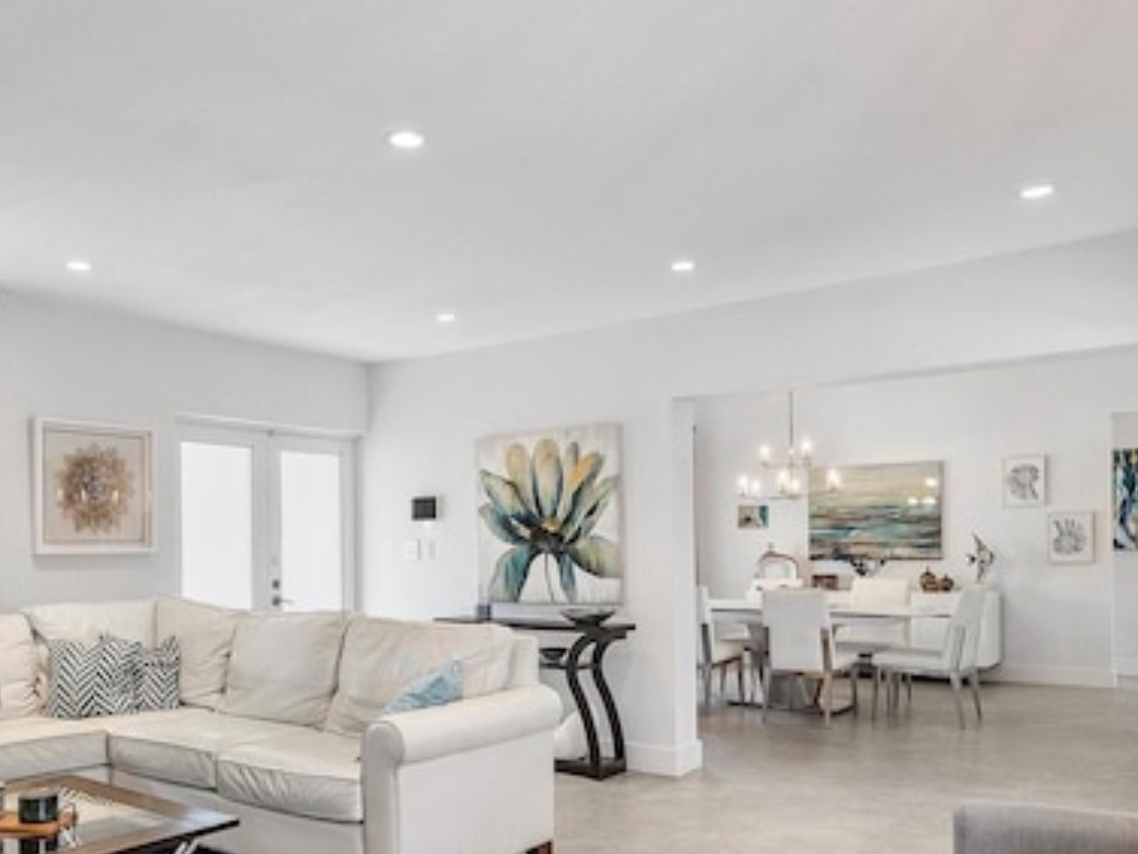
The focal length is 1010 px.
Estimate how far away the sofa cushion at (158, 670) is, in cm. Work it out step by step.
Opposite edges: (159, 640), (159, 711)
Real size: about 33.9 cm
Apparent size = 711 - 640 = 71 px
Depth = focal length * real size / apparent size = 1010 * 33.9 / 71 = 482.2 cm
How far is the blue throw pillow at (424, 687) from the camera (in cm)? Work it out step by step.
Opposite edges: (383, 711), (463, 677)
Real size: about 32.2 cm
Apparent size = sqrt((463 - 383)^2 + (711 - 677)^2) = 87 px
Depth = focal length * real size / apparent size = 1010 * 32.2 / 87 = 373.8 cm
